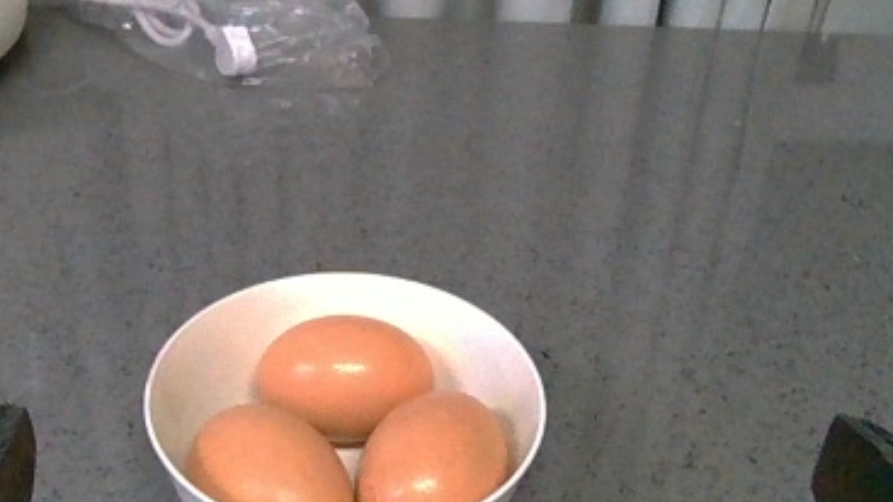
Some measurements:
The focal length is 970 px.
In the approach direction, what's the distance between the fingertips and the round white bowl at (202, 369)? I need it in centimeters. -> 17.4 centimeters
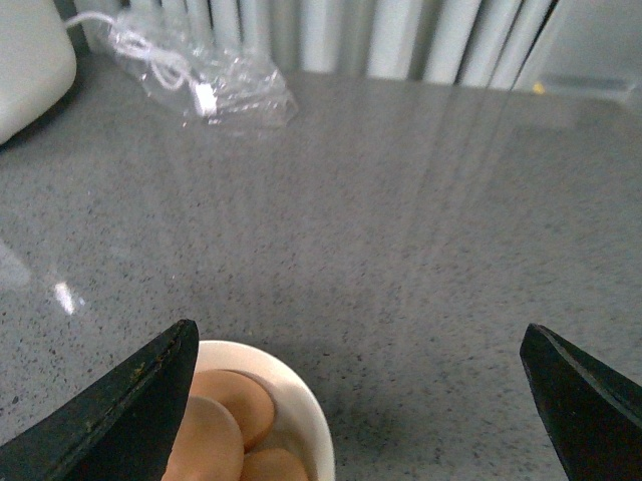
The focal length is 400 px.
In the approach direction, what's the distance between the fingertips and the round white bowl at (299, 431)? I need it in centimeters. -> 3.6 centimeters
